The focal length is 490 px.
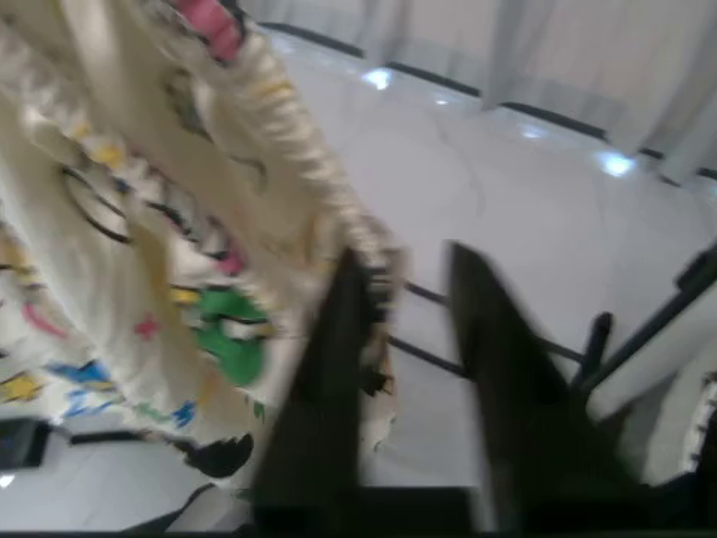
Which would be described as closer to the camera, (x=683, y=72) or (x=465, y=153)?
(x=683, y=72)

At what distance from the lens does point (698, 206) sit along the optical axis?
1232 mm

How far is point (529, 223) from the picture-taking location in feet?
4.041

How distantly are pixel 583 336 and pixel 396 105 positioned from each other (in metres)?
0.863

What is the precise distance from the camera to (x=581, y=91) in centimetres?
131.8

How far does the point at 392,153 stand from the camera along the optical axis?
1.377 m

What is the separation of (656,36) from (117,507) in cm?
155.5

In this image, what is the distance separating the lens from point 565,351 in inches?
41.37

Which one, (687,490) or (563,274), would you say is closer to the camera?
(687,490)

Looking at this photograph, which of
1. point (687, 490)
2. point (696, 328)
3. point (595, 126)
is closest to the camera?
point (687, 490)

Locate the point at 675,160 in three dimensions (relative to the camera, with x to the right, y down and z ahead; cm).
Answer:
(82.1, -28.0, 122.3)

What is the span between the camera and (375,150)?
4.551 feet

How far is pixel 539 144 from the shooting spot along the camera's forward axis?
1.370 m

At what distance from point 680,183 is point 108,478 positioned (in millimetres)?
1512

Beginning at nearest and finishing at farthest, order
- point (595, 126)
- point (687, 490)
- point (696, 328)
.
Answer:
point (687, 490), point (696, 328), point (595, 126)

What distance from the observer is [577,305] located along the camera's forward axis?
43.54 inches

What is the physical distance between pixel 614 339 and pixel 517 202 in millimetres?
421

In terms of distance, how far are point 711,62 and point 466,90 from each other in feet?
2.051

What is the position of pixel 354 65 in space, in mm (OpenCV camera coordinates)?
(-12, -663, 1574)

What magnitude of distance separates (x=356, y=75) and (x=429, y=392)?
1048mm

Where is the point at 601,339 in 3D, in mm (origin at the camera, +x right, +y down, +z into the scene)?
(521, 152, 1024)

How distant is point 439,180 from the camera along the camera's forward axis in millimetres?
1319

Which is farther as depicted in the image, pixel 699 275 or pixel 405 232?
pixel 405 232
